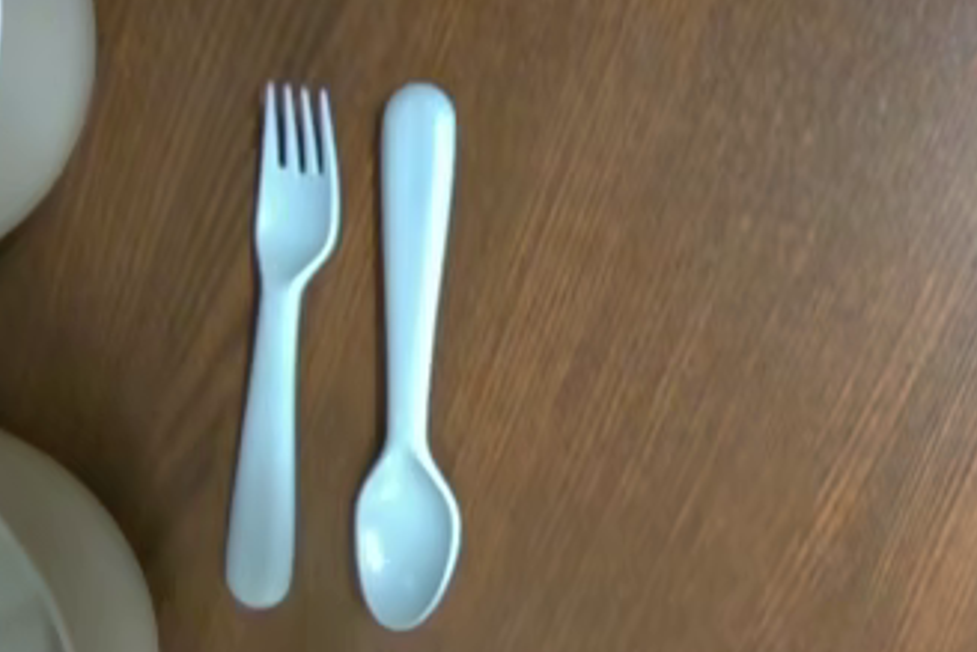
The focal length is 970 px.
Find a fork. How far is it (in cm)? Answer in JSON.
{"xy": [296, 230], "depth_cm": 29.0}
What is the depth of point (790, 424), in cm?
28.5
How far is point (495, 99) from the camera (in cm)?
28.1
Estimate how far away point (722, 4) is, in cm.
26.9
